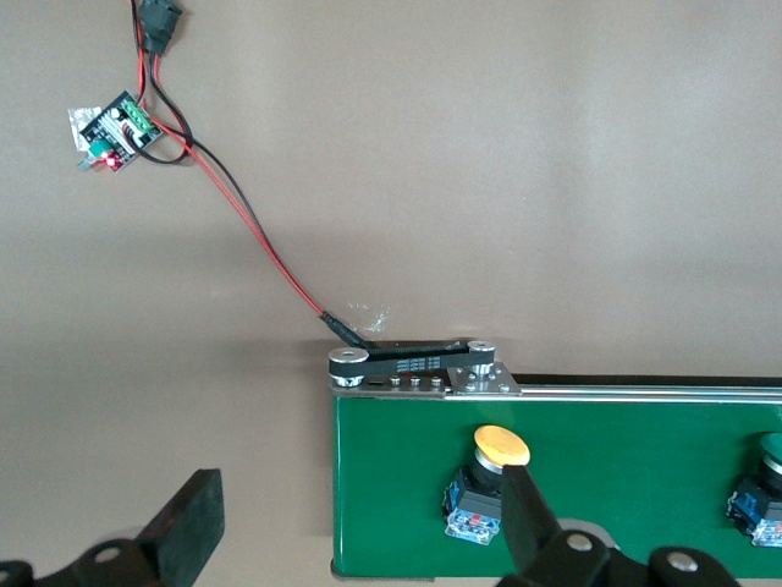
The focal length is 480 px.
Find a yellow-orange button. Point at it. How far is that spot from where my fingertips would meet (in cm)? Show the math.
Where the fingertips would meet: at (365, 477), depth ≈ 16.4 cm
Yellow-orange button: at (504, 449), depth ≈ 32.0 cm
Forward = object depth − fingertip depth = 32.0 − 16.4 = 15.6 cm
Right of the fingertips ≈ 8.4 cm
Down from the fingertips ≈ 4.0 cm
Distance = √(forward² + right² + down²) = √(15.6² + 8.4² + 4.0²) = 18.2 cm
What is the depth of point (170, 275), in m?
0.375
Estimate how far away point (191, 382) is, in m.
0.396
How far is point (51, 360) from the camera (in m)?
0.389
